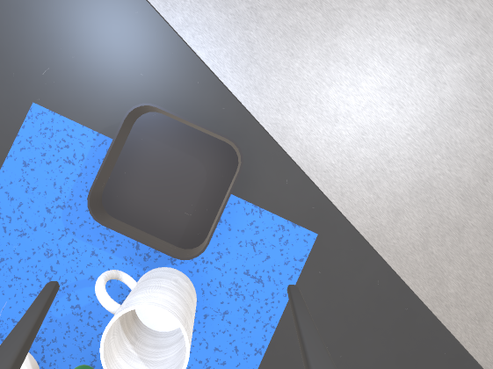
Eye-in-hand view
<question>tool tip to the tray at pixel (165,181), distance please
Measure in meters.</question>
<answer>The tray at pixel (165,181) is 0.273 meters away.</answer>
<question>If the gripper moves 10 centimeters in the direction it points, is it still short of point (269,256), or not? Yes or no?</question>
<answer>yes</answer>
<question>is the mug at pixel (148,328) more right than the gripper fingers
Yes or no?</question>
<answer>no</answer>
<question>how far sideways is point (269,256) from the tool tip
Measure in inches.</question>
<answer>Probably 3.4 inches right.</answer>
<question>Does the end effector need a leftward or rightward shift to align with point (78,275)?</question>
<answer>left</answer>
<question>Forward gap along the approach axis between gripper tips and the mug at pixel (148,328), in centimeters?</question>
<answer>It's 14.6 centimeters.</answer>
